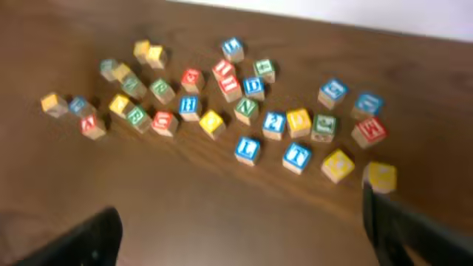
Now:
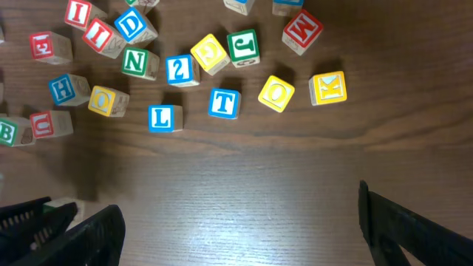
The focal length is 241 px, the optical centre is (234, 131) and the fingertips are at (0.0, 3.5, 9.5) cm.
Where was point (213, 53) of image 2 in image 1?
[302, 121]
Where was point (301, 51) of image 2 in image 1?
[365, 144]
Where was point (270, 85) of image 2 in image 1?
[336, 156]
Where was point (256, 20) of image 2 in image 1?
[336, 114]
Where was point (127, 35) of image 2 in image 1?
[248, 90]
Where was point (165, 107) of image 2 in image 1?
[253, 142]
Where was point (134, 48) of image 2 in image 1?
[249, 100]
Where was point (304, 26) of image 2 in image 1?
[373, 128]
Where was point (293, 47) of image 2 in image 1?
[359, 140]
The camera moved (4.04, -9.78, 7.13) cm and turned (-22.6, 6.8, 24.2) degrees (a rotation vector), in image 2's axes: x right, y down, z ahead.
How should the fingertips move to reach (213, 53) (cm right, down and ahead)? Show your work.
In image 1: (302, 121)
Lens distortion: small
Without the rotation = (302, 121) rotated by (22.6, -6.8, -24.2) degrees = (247, -2)
Shift in y = -2 − 53 = -55 px
Pixels from centre = -2 − 131 = -133 px
Depth = (focal length × move down − pixels from centre × move ahead) ÷ shift = (241 × (-9.78) − (-133) × 7.13) ÷ (-55) = (-2356.98 − (-948.29)) ÷ (-55) = -1408.69 ÷ (-55) = 25.6 cm
Right of the camera = (x − centre x) × depth ÷ focal length = (213 − 234) × 25.6 ÷ 241 = -2.2 cm
Down from the camera = (y − centre y) × depth ÷ focal length = (53 − 131) × 25.6 ÷ 241 = -8.3 cm
Offset = (right, down, depth) − fingertips = (-2.2, -8.3, 25.6) − (0.0, 3.5, 9.5) = (-2.2, -11.8, 16.1) cm
Would closing now pinch that exact spot? no
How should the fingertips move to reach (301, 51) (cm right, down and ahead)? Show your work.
In image 1: (365, 144)
Lens distortion: small
Without the rotation = (365, 144) rotated by (22.6, -6.8, -24.2) degrees = (315, -3)
Shift in y = -3 − 51 = -54 px
Pixels from centre = -3 − 131 = -134 px
Depth = (focal length × move down − pixels from centre × move ahead) ÷ shift = (241 × (-9.78) − (-134) × 7.13) ÷ (-54) = (-2356.98 − (-955.42)) ÷ (-54) = -1401.56 ÷ (-54) = 26.0 cm
Right of the camera = (x − centre x) × depth ÷ focal length = (301 − 234) × 26.0 ÷ 241 = 7.2 cm
Down from the camera = (y − centre y) × depth ÷ focal length = (51 − 131) × 26.0 ÷ 241 = -8.6 cm
Offset = (right, down, depth) − fingertips = (7.2, -8.6, 26.0) − (0.0, 3.5, 9.5) = (7.2, -12.1, 16.5) cm
Would closing now pinch that exact spot? no
